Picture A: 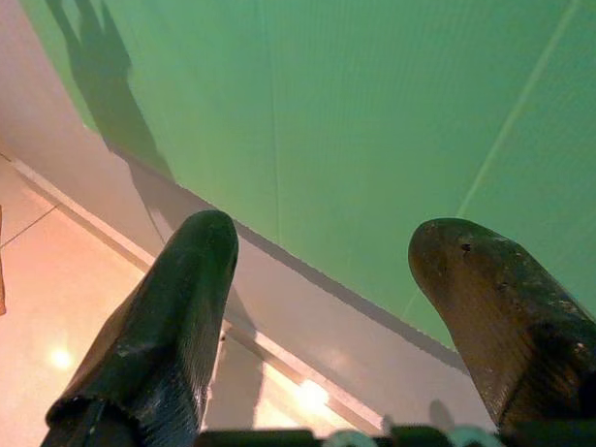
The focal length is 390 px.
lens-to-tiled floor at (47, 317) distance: 33.0 inches
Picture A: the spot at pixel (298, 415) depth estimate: 28.8 inches
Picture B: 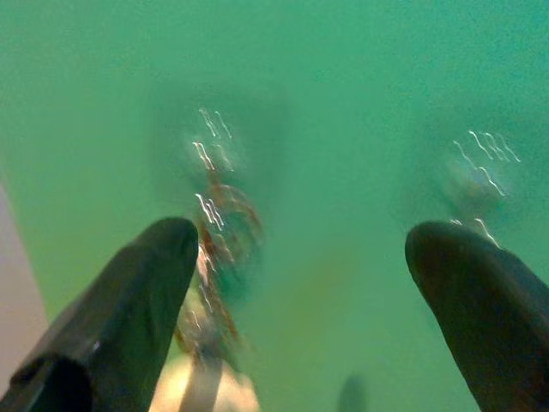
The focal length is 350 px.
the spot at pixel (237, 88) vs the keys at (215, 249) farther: the keys at (215, 249)
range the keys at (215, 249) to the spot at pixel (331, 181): 2.5 inches
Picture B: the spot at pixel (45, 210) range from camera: 6.5 inches
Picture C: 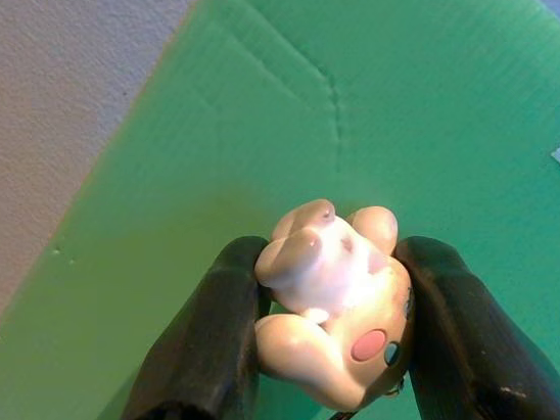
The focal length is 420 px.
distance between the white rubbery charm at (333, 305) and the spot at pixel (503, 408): 1.2 inches
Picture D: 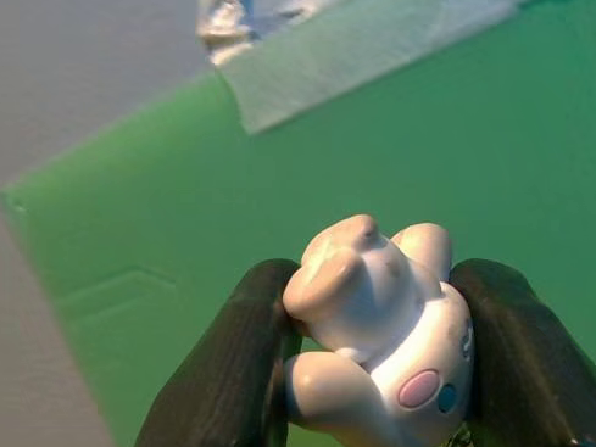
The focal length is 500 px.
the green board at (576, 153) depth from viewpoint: 4.2 inches
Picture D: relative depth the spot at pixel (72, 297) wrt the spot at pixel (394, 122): 1.6 inches
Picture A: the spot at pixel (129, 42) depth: 10.9 inches
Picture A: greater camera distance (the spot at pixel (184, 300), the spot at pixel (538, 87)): the spot at pixel (538, 87)
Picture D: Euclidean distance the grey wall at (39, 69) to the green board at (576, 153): 5.8 inches
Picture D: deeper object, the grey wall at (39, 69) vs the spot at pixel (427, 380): the grey wall at (39, 69)
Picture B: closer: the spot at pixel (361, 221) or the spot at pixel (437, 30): the spot at pixel (437, 30)
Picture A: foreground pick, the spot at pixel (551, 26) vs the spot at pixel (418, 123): the spot at pixel (551, 26)
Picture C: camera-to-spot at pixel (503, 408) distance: 2.2 inches
